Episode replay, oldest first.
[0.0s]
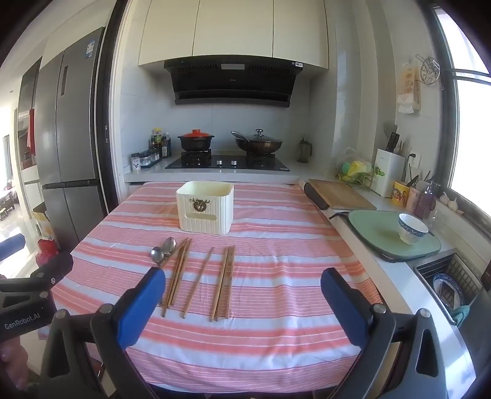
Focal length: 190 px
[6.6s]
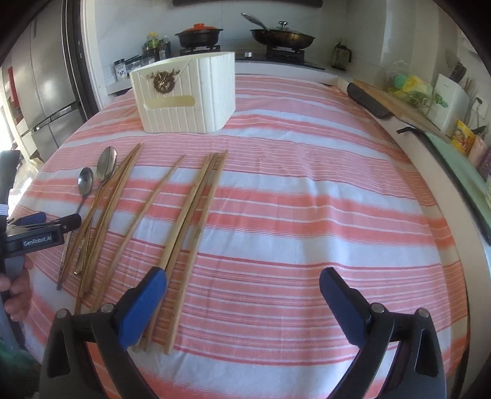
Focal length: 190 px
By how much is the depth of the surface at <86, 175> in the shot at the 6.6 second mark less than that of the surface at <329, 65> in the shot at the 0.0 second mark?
65.8 centimetres
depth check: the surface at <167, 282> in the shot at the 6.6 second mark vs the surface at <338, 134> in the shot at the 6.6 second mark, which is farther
The surface at <338, 134> in the shot at the 6.6 second mark
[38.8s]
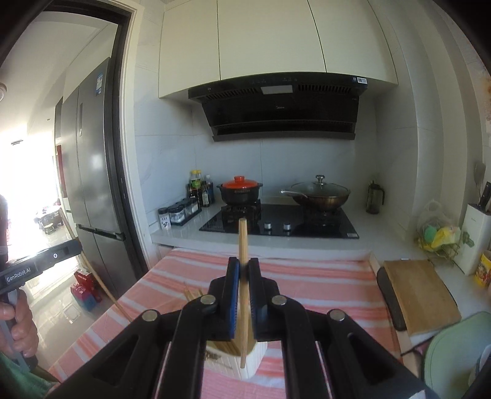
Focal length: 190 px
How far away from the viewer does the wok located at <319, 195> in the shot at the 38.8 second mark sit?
78.8 centimetres
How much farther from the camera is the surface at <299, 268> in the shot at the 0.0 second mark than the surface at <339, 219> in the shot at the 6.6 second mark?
26.8 centimetres
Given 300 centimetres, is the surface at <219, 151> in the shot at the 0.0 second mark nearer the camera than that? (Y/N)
Y
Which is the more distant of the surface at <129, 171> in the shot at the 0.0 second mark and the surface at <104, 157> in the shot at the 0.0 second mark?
The surface at <129, 171> in the shot at the 0.0 second mark
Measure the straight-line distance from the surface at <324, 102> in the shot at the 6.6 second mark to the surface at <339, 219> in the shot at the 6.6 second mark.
37.6 centimetres
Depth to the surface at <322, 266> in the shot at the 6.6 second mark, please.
14.6 centimetres
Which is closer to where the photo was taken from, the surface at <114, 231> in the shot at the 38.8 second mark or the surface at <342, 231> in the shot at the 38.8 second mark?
The surface at <342, 231> in the shot at the 38.8 second mark
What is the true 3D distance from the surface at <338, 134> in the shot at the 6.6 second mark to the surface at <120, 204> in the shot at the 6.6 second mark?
35.8 centimetres
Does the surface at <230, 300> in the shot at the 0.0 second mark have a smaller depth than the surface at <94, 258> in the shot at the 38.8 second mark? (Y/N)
Y
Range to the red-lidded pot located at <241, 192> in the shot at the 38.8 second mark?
95.4 centimetres
